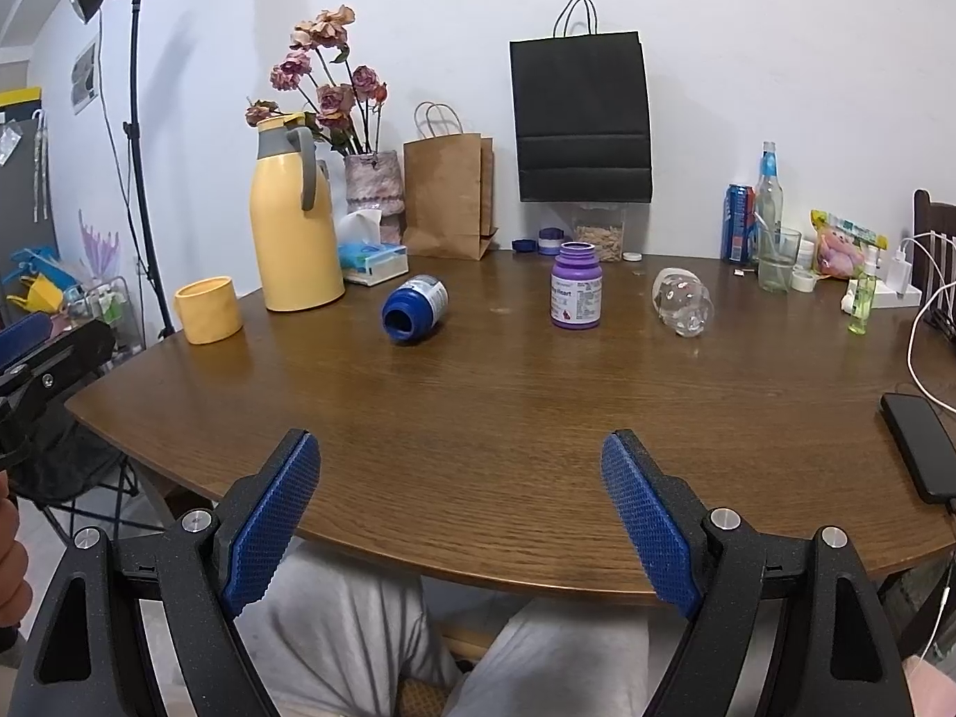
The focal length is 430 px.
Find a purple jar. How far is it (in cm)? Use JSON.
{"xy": [577, 290], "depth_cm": 48.9}
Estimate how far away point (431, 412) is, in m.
0.370
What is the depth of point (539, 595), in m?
0.201
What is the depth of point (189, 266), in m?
1.321
